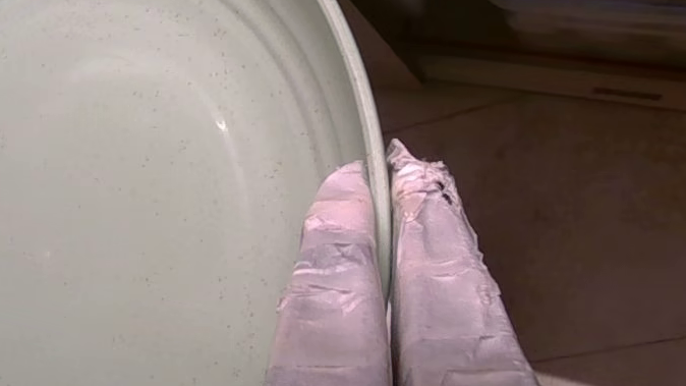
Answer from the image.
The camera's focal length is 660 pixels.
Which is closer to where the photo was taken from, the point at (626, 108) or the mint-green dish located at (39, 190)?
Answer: The mint-green dish located at (39, 190).
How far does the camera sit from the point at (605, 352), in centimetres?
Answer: I'd say 81.4 cm.
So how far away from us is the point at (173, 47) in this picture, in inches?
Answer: 6.6 in from the camera.
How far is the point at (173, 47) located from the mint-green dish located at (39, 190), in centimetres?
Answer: Around 5.5 cm.
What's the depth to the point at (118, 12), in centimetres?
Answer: Close to 17.4 cm.
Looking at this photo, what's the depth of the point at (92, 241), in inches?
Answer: Roughly 6.8 in from the viewpoint.
